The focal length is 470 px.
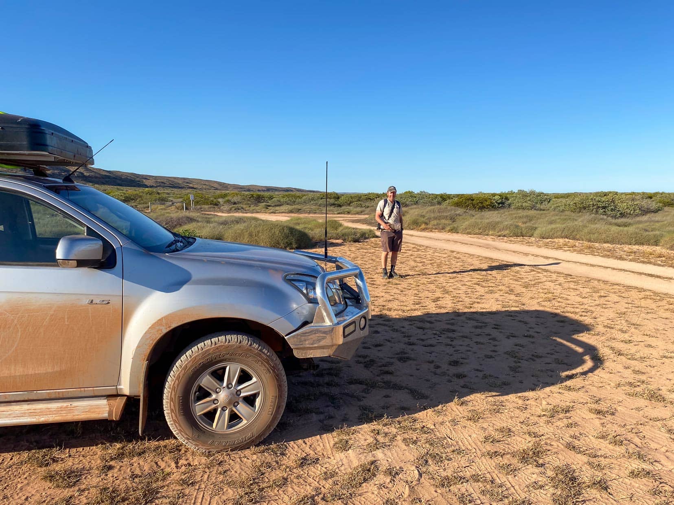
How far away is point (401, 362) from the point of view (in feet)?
16.5

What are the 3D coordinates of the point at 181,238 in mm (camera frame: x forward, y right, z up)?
(4047, -1330, 117)

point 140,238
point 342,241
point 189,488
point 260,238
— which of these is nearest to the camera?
point 189,488

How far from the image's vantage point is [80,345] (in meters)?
2.88

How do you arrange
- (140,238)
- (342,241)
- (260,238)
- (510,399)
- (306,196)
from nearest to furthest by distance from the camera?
1. (140,238)
2. (510,399)
3. (260,238)
4. (342,241)
5. (306,196)

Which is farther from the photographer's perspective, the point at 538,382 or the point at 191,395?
the point at 538,382

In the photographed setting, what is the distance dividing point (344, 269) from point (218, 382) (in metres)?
1.30

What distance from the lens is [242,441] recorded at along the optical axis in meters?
3.15

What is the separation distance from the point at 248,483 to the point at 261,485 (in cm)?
8

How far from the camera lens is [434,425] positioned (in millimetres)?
3617

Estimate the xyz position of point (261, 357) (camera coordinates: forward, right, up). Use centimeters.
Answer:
(307, -49, -68)

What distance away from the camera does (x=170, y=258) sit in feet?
10.1

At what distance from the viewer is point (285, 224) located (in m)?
20.2

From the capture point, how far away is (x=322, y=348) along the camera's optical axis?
3213mm

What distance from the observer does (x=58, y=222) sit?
10.4ft

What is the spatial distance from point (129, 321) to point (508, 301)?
6.69 meters

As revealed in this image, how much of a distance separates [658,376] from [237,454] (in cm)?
420

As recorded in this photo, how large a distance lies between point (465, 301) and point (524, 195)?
3629cm

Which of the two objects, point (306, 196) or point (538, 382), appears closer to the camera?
point (538, 382)

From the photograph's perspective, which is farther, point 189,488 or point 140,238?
point 140,238

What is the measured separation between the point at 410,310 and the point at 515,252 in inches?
370

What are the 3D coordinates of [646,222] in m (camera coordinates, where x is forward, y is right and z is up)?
(23.66, 15.51, 1.52)

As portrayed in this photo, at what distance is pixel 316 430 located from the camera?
351 centimetres
